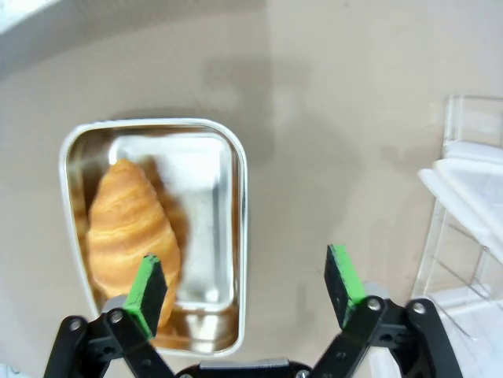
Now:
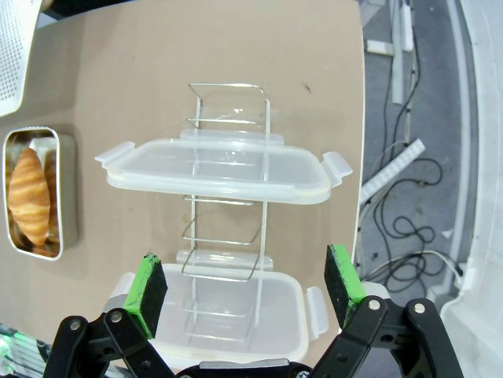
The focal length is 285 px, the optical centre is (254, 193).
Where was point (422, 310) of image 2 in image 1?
on the gripper
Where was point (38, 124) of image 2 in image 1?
[118, 110]
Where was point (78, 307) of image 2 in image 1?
out of view
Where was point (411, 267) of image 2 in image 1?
hidden
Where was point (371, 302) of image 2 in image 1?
on the gripper
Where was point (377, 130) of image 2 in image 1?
hidden
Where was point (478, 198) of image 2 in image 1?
out of view
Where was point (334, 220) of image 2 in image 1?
out of view
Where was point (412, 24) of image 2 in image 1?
out of view
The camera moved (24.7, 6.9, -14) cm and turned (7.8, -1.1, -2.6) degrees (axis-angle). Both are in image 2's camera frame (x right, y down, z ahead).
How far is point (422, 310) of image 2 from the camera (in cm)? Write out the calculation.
In image 1: it moves with the camera, so can't triangulate
Depth by eye ≈ 8.1 cm
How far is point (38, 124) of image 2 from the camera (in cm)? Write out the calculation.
In image 1: (118, 110)
Lens distortion: too large to triangulate
Depth by eye ≈ 35.9 cm
